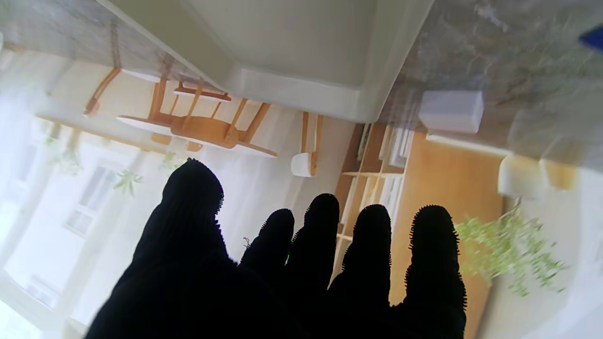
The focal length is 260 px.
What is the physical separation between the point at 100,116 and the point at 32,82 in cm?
23.2

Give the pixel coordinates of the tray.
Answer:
(302, 90)

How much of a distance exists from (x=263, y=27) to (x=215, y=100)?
0.357 m

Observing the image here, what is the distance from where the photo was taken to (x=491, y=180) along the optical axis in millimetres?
445

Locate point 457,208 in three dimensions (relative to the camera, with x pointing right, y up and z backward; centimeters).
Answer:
(27.7, -6.1, -43.8)

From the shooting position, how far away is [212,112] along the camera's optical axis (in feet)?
1.904

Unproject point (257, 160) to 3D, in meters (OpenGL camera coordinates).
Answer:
(-0.075, 0.026, -0.525)

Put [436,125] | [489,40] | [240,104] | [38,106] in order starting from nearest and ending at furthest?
[489,40] → [436,125] → [240,104] → [38,106]

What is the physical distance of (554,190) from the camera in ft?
1.391

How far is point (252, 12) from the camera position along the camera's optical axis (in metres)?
0.231

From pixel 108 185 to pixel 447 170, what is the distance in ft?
2.299

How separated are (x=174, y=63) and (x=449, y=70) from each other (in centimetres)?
43.1

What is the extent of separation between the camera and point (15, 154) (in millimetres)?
623

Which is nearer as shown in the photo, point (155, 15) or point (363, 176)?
point (155, 15)

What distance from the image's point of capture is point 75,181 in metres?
0.582

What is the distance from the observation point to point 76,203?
563 millimetres

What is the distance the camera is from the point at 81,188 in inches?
22.65

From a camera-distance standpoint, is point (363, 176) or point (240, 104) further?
point (240, 104)
